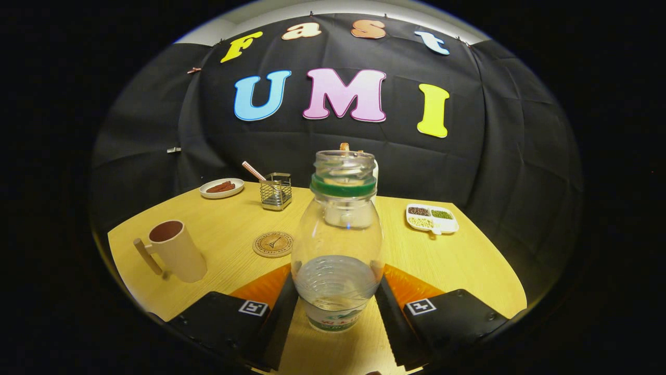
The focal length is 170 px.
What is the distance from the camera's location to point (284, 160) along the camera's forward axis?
2.339 ft

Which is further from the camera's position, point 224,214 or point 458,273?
point 224,214

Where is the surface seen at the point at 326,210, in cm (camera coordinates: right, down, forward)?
(-0.6, 1.0, 8.8)

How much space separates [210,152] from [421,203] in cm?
110.3

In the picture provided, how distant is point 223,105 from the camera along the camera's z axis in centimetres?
64.8

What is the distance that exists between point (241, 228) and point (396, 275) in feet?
1.214

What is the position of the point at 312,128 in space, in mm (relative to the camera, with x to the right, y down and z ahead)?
(-102, -310, 651)

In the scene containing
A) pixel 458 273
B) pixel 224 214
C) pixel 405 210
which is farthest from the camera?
pixel 405 210

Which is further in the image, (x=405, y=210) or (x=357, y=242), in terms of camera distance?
(x=405, y=210)

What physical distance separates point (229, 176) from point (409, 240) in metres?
0.912

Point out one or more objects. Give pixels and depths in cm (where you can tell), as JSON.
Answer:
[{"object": "wire holder", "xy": [276, 191]}, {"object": "striped straw", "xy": [253, 170], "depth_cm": 41.3}, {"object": "bottle", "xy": [337, 245], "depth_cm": 8.8}, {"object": "wooden tabletop", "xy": [468, 260], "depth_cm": 24.8}, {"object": "small plate", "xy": [222, 188], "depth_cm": 57.5}]

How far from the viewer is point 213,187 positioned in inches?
23.67

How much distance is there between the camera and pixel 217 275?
0.643ft

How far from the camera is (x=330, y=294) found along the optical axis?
90mm

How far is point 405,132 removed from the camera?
0.612 meters

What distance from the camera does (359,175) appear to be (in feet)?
0.271

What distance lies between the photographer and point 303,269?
93 millimetres

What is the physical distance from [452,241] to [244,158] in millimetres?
903
